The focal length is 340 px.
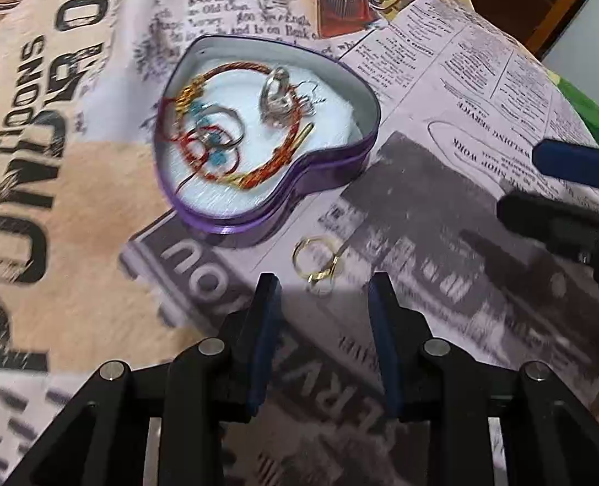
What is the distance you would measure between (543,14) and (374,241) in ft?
6.13

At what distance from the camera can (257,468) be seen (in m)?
0.09

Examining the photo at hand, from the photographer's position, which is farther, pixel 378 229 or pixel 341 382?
pixel 378 229

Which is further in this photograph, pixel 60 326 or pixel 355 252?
pixel 355 252

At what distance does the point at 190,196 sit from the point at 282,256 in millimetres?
46

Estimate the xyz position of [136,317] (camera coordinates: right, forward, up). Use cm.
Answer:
(-6.2, 11.7, -3.0)

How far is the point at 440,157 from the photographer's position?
0.536 feet

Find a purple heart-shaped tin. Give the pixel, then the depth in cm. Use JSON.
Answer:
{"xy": [325, 179], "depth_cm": 14.7}

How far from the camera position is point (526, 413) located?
0.180ft

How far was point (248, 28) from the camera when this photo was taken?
0.577 ft

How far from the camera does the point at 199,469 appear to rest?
5.0 centimetres

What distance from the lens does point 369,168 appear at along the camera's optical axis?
16.3 cm

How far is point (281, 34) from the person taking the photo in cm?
18.3

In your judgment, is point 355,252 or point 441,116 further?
point 441,116

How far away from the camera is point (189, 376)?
0.07m

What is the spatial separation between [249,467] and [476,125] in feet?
0.67

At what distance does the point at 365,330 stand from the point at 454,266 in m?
0.05

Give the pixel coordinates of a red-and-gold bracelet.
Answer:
(290, 143)

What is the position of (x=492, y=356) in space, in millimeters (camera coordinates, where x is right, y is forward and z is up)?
(81, 123, -52)
